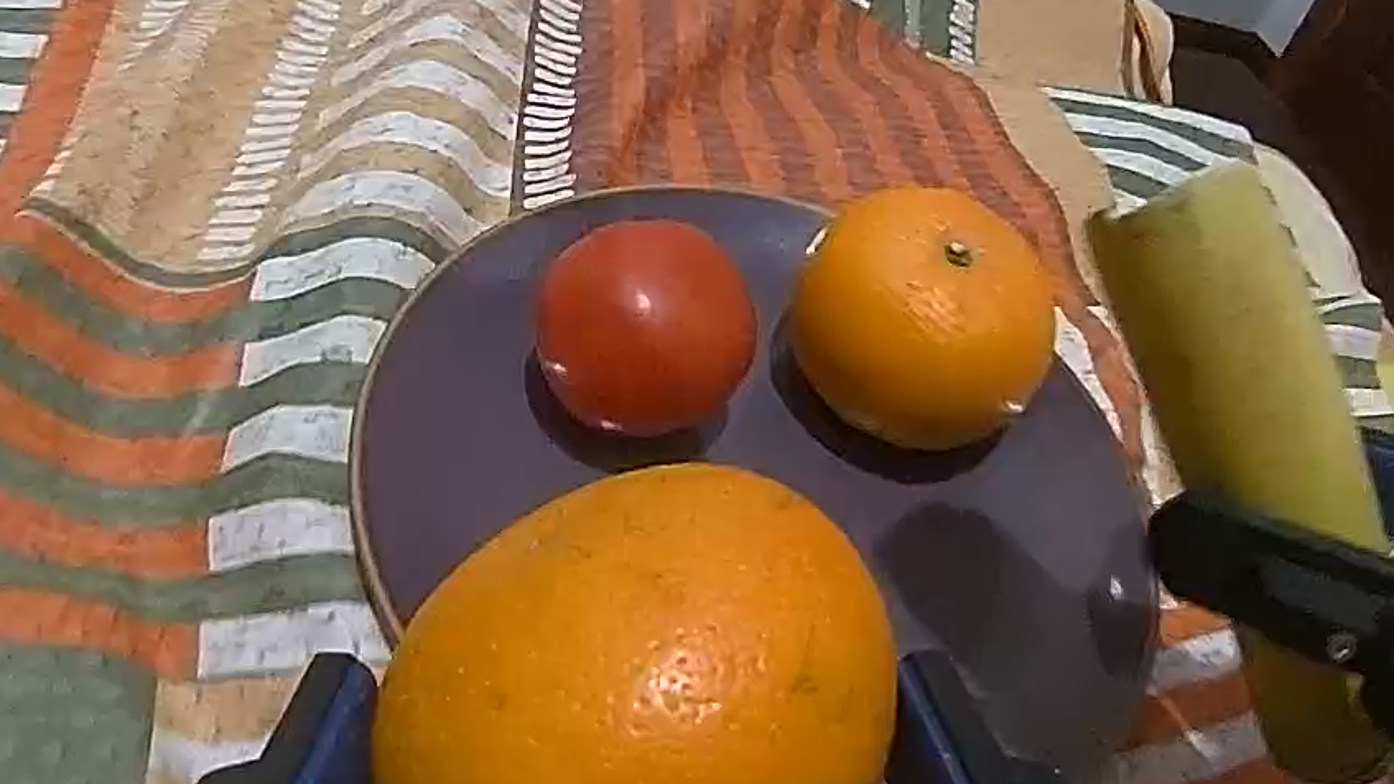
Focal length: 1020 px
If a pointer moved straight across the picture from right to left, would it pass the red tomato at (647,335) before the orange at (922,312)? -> no
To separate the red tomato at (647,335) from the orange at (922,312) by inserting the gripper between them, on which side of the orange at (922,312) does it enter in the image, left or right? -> left
